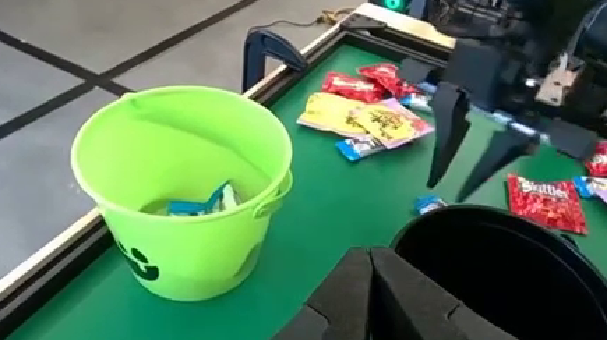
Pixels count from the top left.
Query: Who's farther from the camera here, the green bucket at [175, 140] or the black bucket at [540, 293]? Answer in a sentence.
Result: Of the green bucket at [175, 140] and the black bucket at [540, 293], the one farther from the camera is the green bucket.
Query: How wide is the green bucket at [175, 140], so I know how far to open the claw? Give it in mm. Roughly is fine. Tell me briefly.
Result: Edge to edge, the green bucket at [175, 140] spans 140 millimetres.
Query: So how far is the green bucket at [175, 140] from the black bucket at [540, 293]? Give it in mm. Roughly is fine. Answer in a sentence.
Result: distance from the green bucket at [175, 140] to the black bucket at [540, 293] is roughly 310 millimetres
